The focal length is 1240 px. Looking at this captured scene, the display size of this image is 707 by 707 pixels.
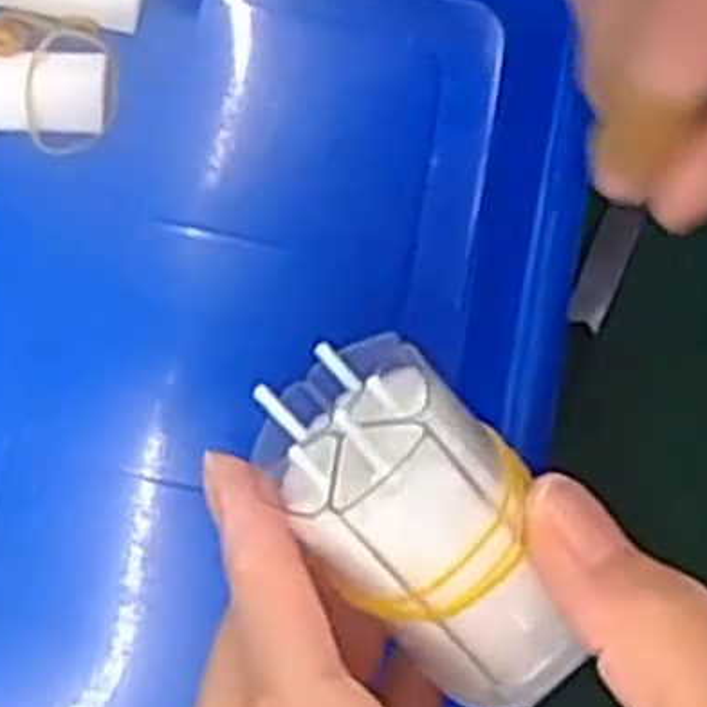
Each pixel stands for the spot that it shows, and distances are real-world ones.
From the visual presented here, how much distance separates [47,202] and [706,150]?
6.37 inches

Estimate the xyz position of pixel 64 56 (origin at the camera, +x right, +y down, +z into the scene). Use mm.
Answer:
(-73, -75, 303)

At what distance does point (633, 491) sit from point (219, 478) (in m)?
0.127

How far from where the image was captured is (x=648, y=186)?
0.233m

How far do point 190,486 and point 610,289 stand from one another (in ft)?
0.376

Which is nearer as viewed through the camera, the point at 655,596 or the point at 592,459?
the point at 655,596

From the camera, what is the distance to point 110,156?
1.014 ft

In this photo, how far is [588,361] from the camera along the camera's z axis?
1.045 feet

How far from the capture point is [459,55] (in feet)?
1.055

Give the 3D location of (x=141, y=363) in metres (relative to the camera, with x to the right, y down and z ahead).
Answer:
(-0.054, 0.002, 0.316)

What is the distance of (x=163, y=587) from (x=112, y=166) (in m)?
0.105

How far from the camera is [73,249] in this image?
1.020ft

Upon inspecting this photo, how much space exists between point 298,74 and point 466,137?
47 mm

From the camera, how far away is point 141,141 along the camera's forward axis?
310mm

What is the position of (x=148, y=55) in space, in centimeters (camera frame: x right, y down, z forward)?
(-5.2, -7.6, 30.8)

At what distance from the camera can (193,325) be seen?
1.041ft

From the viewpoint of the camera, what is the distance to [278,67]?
1.023 feet

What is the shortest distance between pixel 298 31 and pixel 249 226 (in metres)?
0.052

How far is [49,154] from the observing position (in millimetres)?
303
